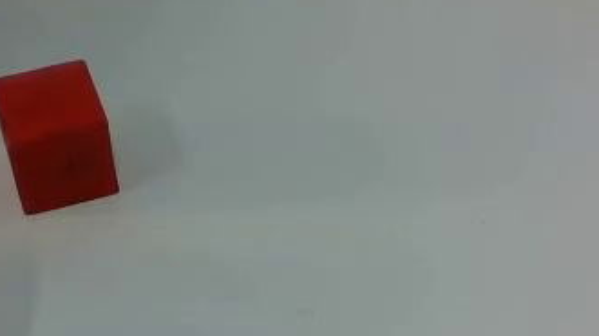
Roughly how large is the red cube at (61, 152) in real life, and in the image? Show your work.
Real span ≈ 6.6 cm
Edge pixels: (39, 70), (75, 203)
Span in the image = √((75 - 39)² + (203 - 70)²) = 138 px
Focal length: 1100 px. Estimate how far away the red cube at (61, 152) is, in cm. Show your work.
Depth = focal length × real span / span in the image = 1100 × 6.6 / 138 = 52.6 cm
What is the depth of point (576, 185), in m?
0.538
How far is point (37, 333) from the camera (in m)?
0.499
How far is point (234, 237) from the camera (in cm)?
52.9
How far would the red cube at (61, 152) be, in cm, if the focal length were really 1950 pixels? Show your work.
Depth = focal length × real span / span in the image = 1950 × 6.6 / 138 = 93.3 cm
